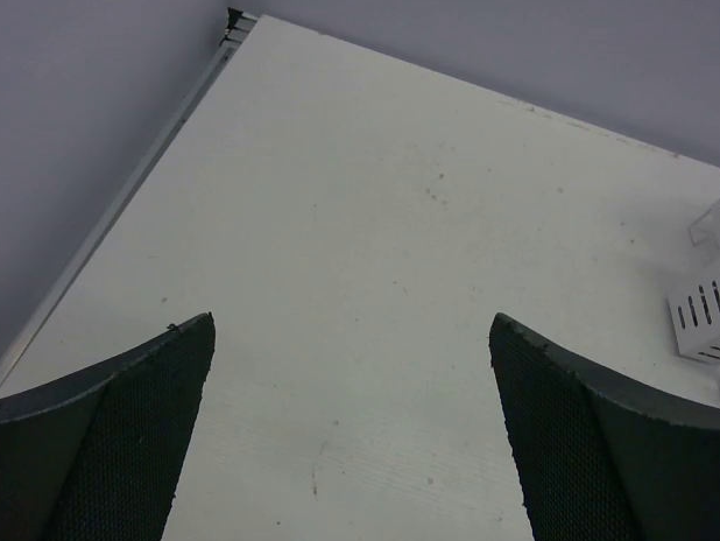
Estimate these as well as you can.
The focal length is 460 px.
[request] What's the distance from my viewpoint to the point at (485, 104)?
(A) 0.648 metres
(B) 0.945 metres
[reply] (A) 0.648 metres
[request] Please determine whether the point at (660, 400) is closer to the camera than the point at (449, 216).
(A) Yes
(B) No
[reply] (A) Yes
[request] What's the depth to the point at (119, 282)?
(A) 0.421 metres
(B) 0.888 metres
[reply] (A) 0.421 metres
[request] Could you check which is nearer to the camera, the point at (189, 18) or the point at (33, 397)?
(A) the point at (189, 18)
(B) the point at (33, 397)
[reply] (B) the point at (33, 397)
[request] How far away does the point at (32, 26) sit from the point where this was shot?
(A) 0.355 metres
(B) 0.780 metres
[reply] (A) 0.355 metres
